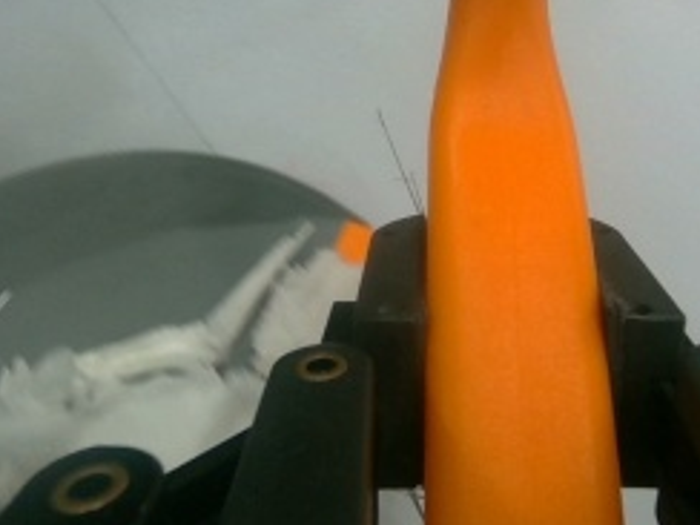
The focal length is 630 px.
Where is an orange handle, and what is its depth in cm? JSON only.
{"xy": [523, 454], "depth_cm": 7.1}
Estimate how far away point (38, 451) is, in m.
0.20
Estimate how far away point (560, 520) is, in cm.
6.7
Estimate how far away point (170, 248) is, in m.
0.25
